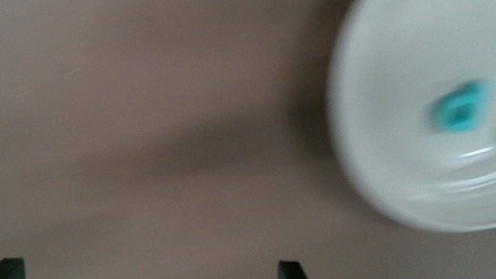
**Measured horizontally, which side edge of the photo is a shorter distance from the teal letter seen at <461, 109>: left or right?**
right

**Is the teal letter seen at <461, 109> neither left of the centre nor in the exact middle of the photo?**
yes

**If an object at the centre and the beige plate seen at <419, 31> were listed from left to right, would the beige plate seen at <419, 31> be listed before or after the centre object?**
after

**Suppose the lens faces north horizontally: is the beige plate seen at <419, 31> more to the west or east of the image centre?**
east

